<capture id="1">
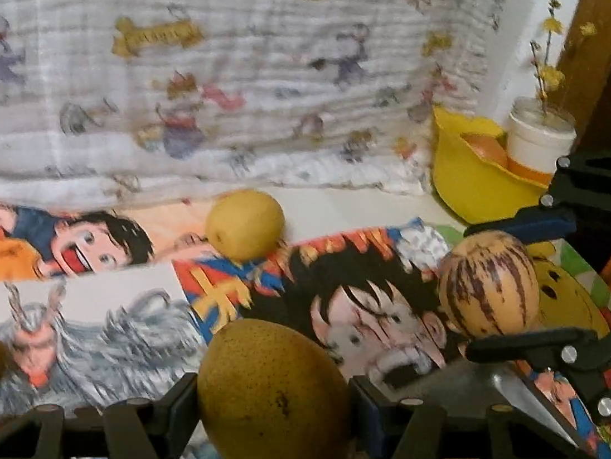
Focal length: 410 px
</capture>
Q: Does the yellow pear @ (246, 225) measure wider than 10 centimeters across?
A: no
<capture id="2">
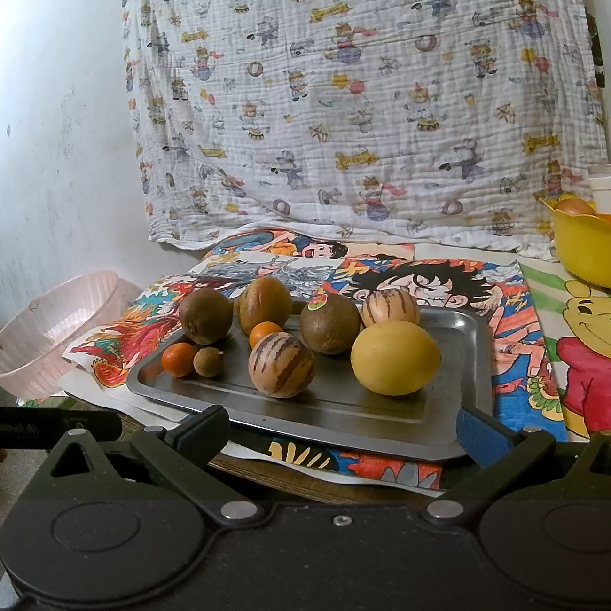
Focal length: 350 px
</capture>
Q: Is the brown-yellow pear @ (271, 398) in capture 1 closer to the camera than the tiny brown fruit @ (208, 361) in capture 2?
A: yes
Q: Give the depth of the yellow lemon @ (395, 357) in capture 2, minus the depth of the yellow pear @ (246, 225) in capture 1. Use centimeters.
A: -6.5 centimeters
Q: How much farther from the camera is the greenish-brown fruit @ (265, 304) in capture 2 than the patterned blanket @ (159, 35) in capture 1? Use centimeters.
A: 7.9 centimeters
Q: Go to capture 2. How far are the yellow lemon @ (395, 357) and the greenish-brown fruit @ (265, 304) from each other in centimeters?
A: 16.0 centimeters
